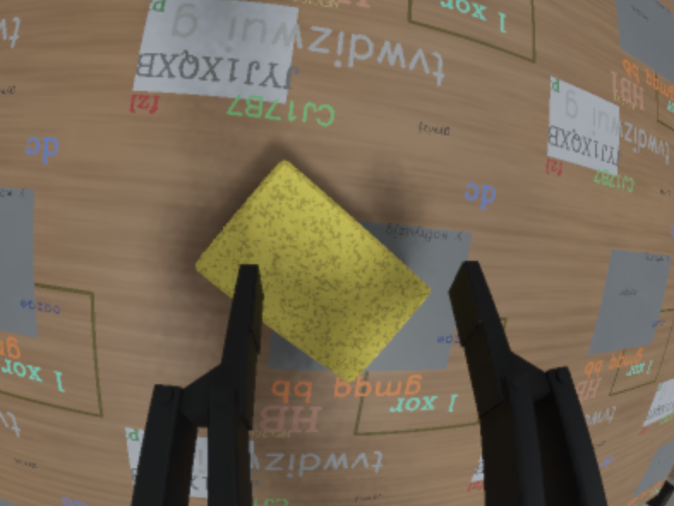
* **lens-to-sponge seen at (x=316, y=273) distance (inches):** 6.4
* **the surface at (x=458, y=187) depth (inches):** 8.0
* **the surface at (x=2, y=160) z distance from camera (inches):** 5.8
* **deeper object, the surface at (x=263, y=355) vs the surface at (x=542, y=345):** surface at (x=542, y=345)
* **the surface at (x=645, y=138) camera range (inches):** 9.2
